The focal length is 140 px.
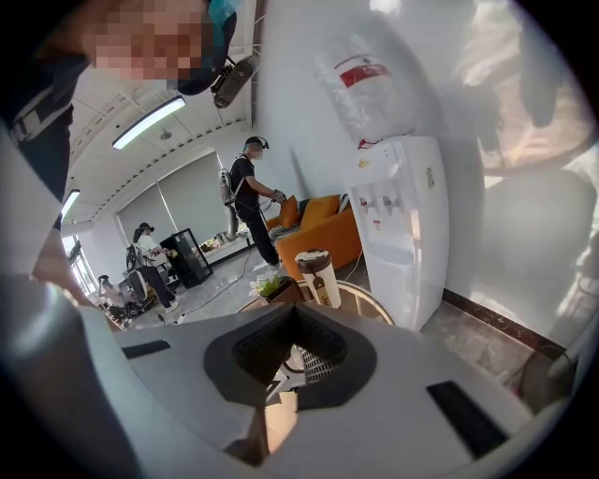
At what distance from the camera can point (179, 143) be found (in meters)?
2.23

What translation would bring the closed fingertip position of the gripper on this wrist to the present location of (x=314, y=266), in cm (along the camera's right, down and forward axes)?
(4.8, 1.8, 21.8)

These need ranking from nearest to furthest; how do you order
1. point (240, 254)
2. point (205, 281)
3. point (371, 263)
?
point (371, 263) < point (205, 281) < point (240, 254)

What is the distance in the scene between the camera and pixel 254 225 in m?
1.72

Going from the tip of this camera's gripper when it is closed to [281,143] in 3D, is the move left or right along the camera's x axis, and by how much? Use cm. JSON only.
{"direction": "left", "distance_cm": 23.5}

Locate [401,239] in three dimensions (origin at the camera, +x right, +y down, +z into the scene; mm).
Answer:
(366, 10, 434)

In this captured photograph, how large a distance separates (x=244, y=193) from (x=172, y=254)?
1.98m

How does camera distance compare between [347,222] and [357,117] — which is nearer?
[357,117]

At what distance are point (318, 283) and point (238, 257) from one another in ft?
10.14

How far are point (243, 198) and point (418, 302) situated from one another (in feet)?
5.81

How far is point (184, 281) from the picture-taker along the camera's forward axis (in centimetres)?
230.0

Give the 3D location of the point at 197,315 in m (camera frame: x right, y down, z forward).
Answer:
(-1.257, 0.997, 1.405)

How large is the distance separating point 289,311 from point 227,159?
11.846 ft

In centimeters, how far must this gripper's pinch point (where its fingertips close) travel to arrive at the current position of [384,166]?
44.3

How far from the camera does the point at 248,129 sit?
272.7 centimetres

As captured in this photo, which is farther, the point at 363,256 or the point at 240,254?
the point at 240,254

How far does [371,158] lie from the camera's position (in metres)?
0.38

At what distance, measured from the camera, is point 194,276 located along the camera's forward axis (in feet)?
7.58

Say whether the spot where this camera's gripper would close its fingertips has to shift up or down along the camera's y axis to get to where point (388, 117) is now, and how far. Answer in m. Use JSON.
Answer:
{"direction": "up", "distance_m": 0.440}

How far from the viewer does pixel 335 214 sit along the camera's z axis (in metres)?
1.05

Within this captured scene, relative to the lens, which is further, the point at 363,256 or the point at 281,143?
the point at 281,143

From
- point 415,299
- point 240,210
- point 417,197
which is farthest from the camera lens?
point 240,210

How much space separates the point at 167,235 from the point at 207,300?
2470 millimetres

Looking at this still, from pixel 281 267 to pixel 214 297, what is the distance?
1045 mm

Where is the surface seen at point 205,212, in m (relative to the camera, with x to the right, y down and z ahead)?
(-2.174, -0.552, 2.966)

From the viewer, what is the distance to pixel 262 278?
0.46 m

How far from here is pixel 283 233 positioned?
181.8 cm
